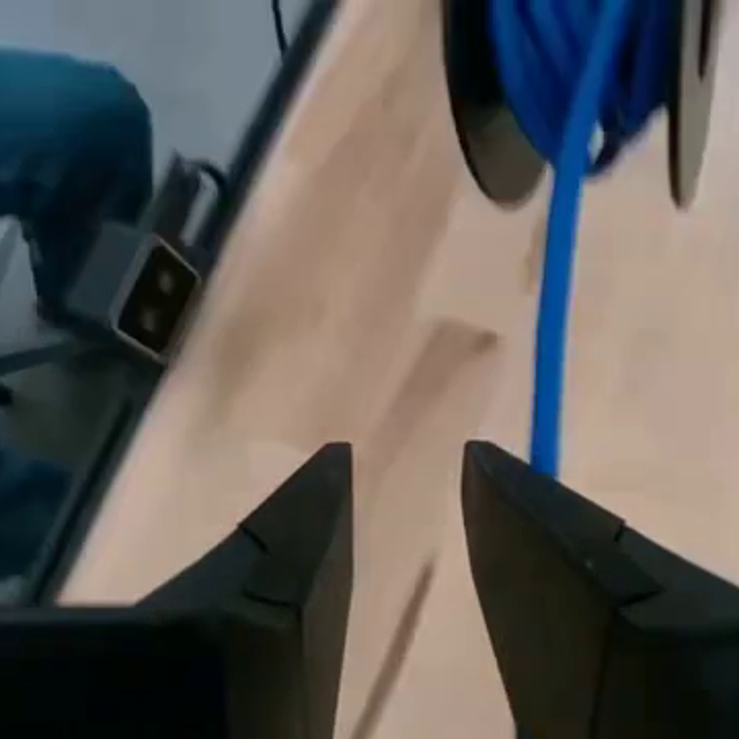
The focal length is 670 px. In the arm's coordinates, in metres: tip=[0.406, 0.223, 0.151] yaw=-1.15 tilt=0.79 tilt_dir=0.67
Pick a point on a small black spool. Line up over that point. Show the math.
Small black spool: pixel (506, 165)
Where the gripper would land: (472, 570)
Gap right in the image ≈ 0.020 m
Gap up in the image ≈ 0.054 m
Image right, in the arm's axes = (cos(yaw), sin(yaw)) = (cos(-1.15), sin(-1.15)) = (0.408, -0.913)
Image up, in the arm's axes = (-sin(yaw), cos(yaw)) = (0.913, 0.408)
Move = gap right × image right + gap up × image up = 0.020 × (0.408, -0.913) + 0.054 × (0.913, 0.408) = (0.057, 0.004) m
Target = tip + move = (0.406, 0.223) + (0.057, 0.004) = (0.463, 0.227) m
Distance to move = √(0.057² + 0.004²) = 0.057 m
Lined up to begin with (within 0.02 m)? 0.057 ≥ 0.02, so no
